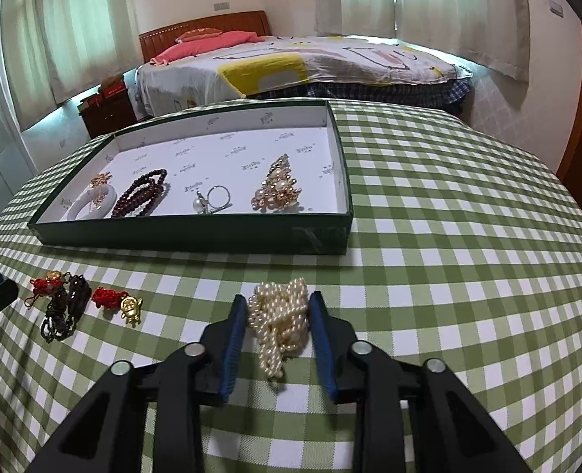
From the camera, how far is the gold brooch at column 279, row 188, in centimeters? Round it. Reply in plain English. The camera is separated from the gold brooch at column 279, row 188 by 18 centimeters.
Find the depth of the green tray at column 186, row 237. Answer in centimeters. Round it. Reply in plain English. Looking through the camera, the green tray at column 186, row 237 is about 15 centimeters away.
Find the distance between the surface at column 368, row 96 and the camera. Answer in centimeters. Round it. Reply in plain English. The surface at column 368, row 96 appears at a camera distance of 68 centimeters.
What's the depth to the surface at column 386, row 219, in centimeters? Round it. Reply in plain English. The range from the camera to the surface at column 386, row 219 is 18 centimeters.
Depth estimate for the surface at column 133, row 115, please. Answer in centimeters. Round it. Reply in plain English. In this image, the depth of the surface at column 133, row 115 is roughly 164 centimeters.
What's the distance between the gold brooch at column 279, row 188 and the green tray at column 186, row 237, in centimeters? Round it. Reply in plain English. A straight line from the gold brooch at column 279, row 188 to the green tray at column 186, row 237 would be 7 centimeters long.
